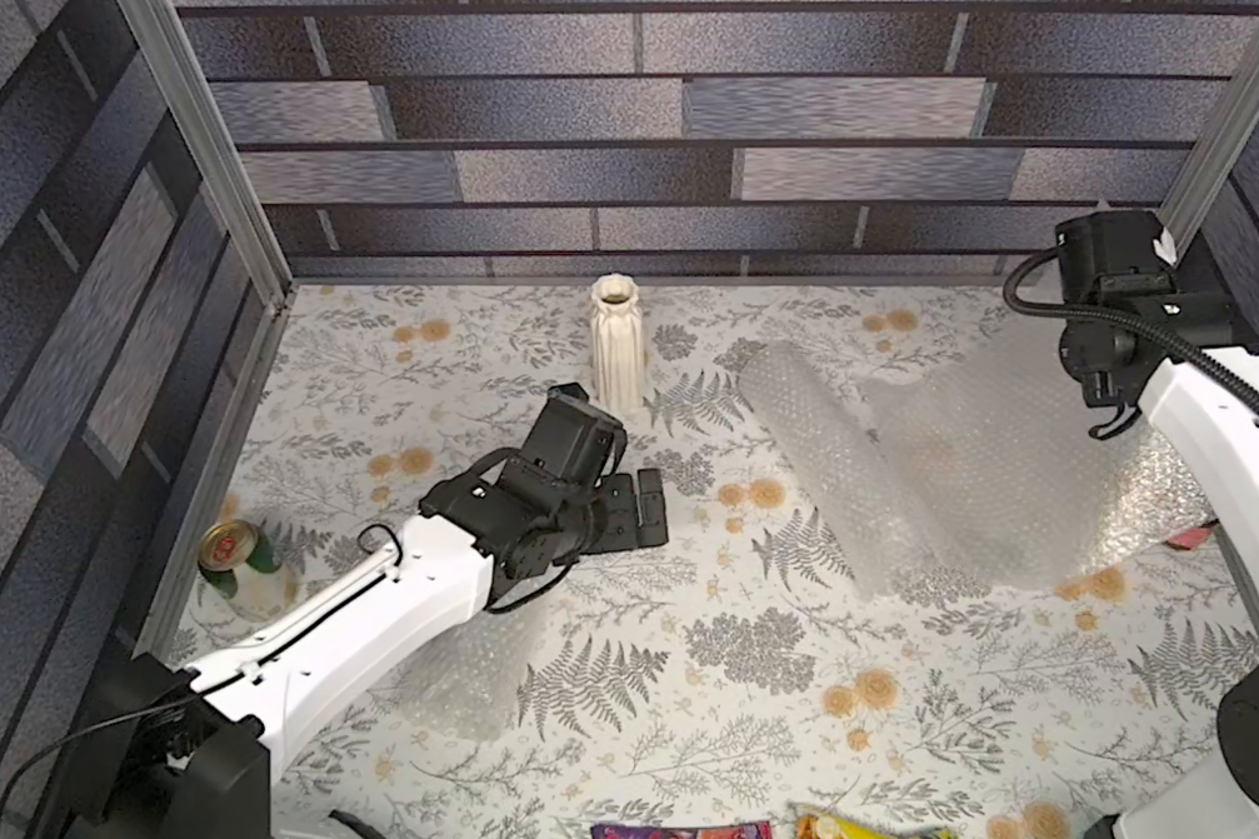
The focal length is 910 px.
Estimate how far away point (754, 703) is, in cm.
87.9
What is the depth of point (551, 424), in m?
0.66
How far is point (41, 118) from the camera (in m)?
0.81
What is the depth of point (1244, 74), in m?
1.01
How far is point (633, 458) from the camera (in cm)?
105.3
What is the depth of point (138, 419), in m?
0.96
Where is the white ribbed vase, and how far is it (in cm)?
(619, 350), 101.4 cm
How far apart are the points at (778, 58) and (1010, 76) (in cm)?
27.2
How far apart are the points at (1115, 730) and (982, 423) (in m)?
0.33
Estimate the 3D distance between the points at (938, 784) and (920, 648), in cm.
13.3
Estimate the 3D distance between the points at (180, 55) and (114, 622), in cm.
60.1
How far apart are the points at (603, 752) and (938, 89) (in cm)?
81.1
